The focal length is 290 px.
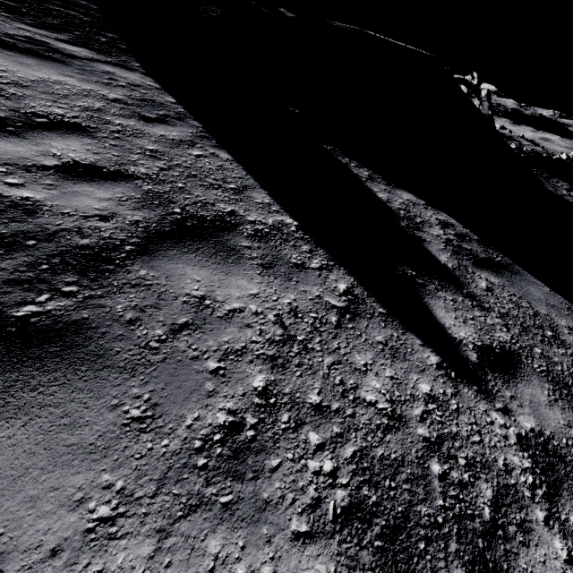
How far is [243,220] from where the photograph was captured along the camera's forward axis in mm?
2951

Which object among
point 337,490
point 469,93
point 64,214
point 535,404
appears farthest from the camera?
point 469,93

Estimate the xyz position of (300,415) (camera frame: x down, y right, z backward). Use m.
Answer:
(0.73, 0.08, -1.61)

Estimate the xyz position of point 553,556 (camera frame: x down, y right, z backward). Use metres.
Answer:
(1.41, 1.40, -1.50)

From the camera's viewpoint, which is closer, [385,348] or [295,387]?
[295,387]

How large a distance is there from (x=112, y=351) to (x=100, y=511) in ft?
2.35

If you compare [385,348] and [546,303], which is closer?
[385,348]

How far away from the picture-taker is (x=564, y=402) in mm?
2502

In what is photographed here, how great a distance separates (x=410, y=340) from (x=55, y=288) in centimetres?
255

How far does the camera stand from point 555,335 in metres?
3.42

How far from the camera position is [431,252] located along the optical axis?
13.1 ft

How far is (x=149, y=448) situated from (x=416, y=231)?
4.37 metres

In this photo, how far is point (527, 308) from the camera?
3.71 meters

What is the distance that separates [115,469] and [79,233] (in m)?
1.65

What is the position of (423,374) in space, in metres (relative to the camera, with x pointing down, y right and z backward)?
(0.67, 1.04, -2.17)

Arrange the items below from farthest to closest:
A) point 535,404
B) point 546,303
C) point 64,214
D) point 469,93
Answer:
point 469,93, point 546,303, point 535,404, point 64,214

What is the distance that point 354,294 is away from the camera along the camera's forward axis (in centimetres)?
265

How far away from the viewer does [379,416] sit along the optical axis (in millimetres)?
1773

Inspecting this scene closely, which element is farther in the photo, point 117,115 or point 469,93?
point 469,93

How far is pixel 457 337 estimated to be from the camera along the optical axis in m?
2.68

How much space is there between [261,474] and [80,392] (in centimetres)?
93

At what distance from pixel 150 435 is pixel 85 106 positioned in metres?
4.33

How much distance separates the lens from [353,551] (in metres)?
1.24
